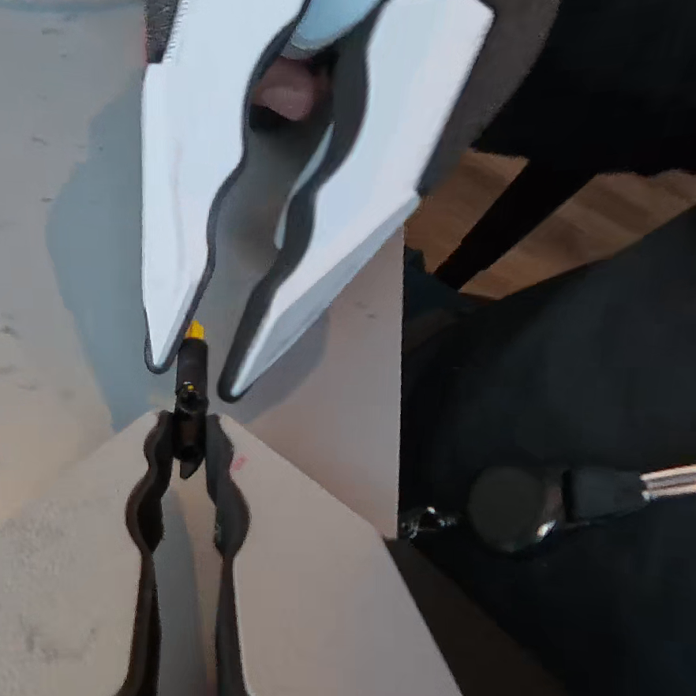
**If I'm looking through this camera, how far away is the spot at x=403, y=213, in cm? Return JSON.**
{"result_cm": 16.7}

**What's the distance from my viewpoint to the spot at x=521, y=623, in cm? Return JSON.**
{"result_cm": 19.5}

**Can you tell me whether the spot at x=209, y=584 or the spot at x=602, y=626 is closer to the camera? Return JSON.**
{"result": "spot at x=209, y=584"}

